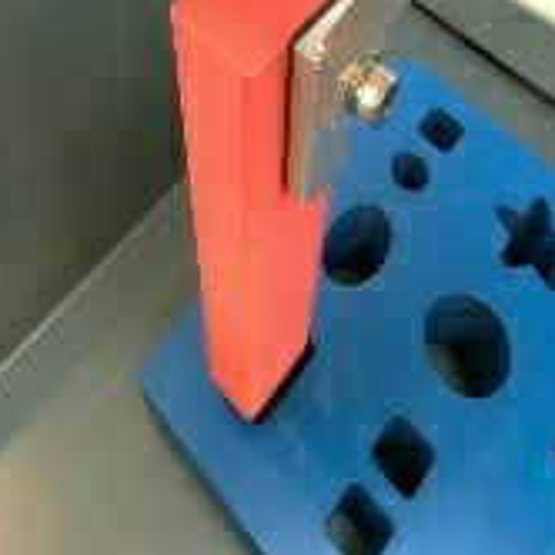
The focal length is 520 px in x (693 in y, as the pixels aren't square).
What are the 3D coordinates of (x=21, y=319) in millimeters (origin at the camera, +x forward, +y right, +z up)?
(300, -152, -19)

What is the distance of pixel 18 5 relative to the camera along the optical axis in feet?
0.781

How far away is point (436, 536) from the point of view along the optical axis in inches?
9.12

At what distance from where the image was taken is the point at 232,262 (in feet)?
0.503

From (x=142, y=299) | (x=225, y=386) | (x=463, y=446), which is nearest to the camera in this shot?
(x=225, y=386)

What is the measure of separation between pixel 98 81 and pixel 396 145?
0.175 metres

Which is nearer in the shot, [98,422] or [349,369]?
[349,369]

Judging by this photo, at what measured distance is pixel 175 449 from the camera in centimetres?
28.8

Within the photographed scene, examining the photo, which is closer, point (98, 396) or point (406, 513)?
point (406, 513)

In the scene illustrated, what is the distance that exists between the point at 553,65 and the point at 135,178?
306 mm

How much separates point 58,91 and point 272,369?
16.6cm

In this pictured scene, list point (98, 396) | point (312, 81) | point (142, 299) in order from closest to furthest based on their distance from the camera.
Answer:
1. point (312, 81)
2. point (98, 396)
3. point (142, 299)

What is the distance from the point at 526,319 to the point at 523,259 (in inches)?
2.19

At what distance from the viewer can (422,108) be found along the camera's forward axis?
0.323 meters

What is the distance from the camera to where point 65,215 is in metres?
0.298

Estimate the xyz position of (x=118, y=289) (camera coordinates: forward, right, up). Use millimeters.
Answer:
(324, -100, -5)

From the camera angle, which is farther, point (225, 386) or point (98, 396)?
point (98, 396)

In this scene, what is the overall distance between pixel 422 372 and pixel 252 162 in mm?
165

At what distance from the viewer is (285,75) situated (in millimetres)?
113

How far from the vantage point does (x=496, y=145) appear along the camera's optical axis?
314mm

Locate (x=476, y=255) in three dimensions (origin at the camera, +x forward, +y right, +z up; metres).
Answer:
(0.285, 0.106, 0.009)

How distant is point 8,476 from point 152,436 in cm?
7.9

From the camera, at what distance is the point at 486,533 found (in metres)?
0.233
